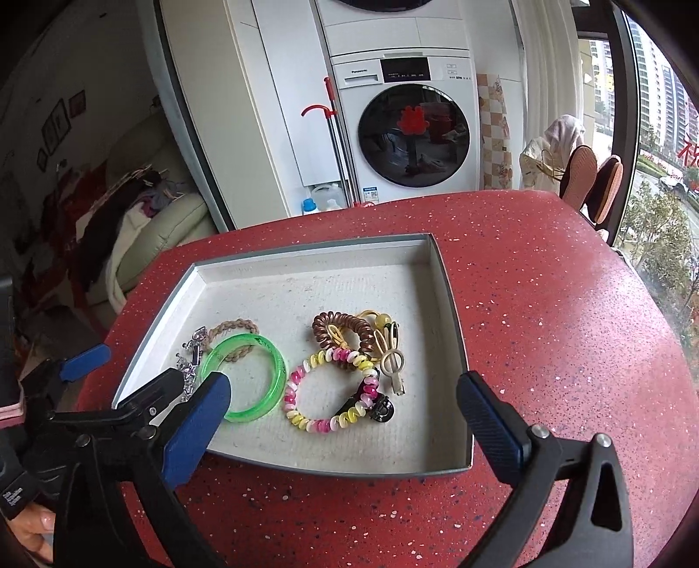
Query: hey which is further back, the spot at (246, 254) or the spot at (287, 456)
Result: The spot at (246, 254)
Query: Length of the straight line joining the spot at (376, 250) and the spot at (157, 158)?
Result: 52.9 inches
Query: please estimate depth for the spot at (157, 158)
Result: 37.9 inches
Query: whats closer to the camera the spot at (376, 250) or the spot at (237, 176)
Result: The spot at (376, 250)
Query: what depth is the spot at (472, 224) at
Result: 12.2 inches
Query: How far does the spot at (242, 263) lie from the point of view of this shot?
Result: 11.8 inches
